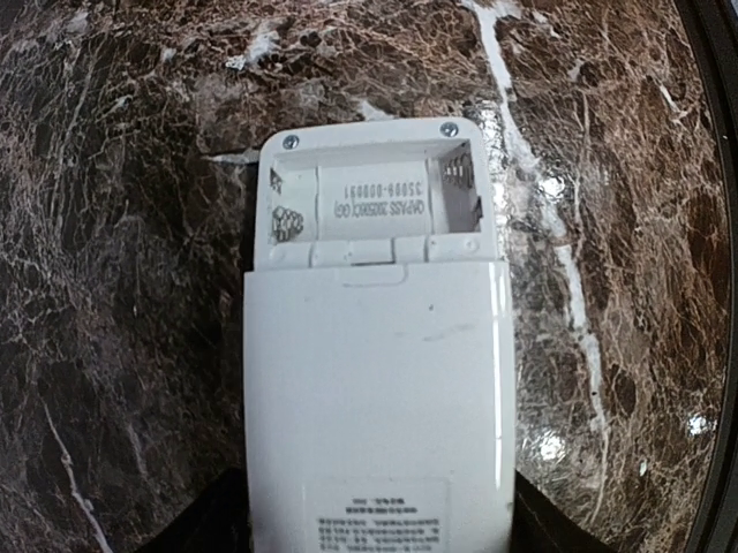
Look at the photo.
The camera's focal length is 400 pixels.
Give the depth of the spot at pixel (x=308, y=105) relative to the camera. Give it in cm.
about 10.1 centimeters
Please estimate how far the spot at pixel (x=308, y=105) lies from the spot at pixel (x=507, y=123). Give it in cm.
about 5.6 centimeters
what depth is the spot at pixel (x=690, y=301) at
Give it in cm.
about 10.2 centimeters
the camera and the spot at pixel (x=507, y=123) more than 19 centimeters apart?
nope
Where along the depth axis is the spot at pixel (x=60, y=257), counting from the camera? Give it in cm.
about 9.8 centimeters
